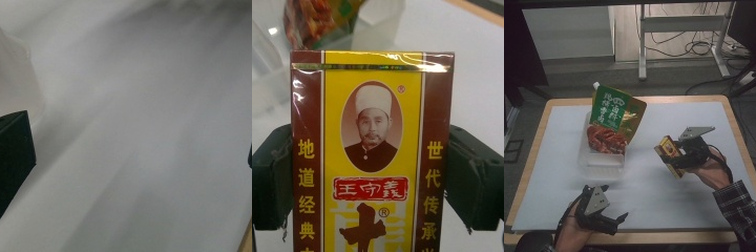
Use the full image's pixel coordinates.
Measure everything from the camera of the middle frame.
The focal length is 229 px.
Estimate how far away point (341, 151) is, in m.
0.08
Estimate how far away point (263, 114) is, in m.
0.24
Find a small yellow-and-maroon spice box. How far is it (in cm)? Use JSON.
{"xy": [371, 152], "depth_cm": 8.3}
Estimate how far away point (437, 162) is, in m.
0.08
